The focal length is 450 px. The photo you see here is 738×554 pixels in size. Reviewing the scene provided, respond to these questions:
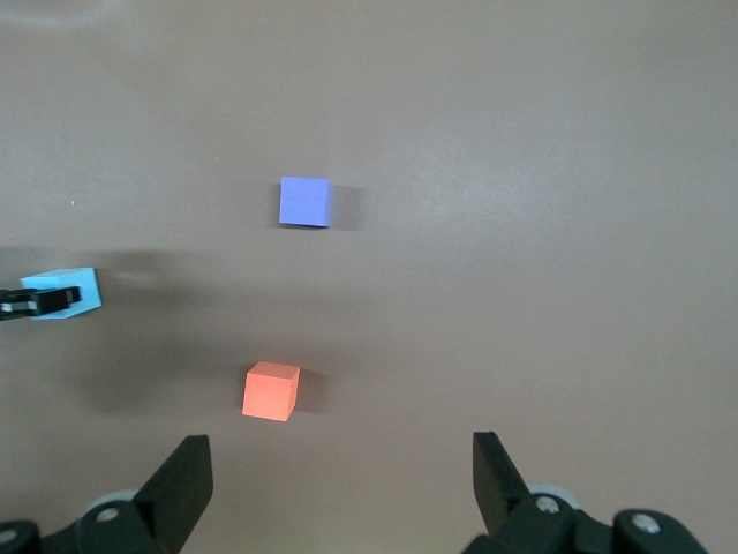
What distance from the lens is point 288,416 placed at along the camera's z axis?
2.018 ft

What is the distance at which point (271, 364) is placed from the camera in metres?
0.659

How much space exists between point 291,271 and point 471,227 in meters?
0.264

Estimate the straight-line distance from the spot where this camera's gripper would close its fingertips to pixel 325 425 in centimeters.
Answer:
53.5

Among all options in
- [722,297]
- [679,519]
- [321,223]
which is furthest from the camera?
[679,519]

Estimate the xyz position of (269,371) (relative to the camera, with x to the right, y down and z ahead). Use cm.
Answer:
(-14.5, 13.0, 63.0)

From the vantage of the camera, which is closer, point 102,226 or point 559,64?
point 559,64

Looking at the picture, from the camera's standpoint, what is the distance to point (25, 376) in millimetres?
683

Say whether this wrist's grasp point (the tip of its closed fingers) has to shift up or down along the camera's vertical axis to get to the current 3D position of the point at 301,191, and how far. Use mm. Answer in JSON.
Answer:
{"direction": "up", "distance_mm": 173}

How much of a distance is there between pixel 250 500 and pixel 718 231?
0.790 m

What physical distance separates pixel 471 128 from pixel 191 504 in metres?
0.583

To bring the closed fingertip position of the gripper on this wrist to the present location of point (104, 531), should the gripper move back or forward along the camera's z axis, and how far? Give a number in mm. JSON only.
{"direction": "back", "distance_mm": 66}

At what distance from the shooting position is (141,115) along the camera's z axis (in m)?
0.630

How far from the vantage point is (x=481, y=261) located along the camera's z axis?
63.3 cm

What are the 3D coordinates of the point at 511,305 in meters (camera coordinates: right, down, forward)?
(0.199, 0.038, 0.638)

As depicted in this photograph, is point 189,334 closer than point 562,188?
No

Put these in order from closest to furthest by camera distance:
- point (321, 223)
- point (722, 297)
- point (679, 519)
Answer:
point (321, 223) < point (722, 297) < point (679, 519)

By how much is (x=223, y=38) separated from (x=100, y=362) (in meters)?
0.510

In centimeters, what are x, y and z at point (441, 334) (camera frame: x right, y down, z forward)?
(10.0, 8.0, 64.7)

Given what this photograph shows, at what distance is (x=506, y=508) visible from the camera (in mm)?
115

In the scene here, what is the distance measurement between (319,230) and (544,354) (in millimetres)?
371

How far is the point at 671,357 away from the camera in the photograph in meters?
0.637

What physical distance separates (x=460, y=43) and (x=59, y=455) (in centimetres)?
86.0

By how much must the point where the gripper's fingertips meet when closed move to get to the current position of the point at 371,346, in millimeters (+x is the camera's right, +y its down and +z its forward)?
(11, 40, 490)

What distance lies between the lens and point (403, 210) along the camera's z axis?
2.065ft

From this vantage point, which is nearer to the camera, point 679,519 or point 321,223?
point 321,223

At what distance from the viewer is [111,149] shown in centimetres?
63.8
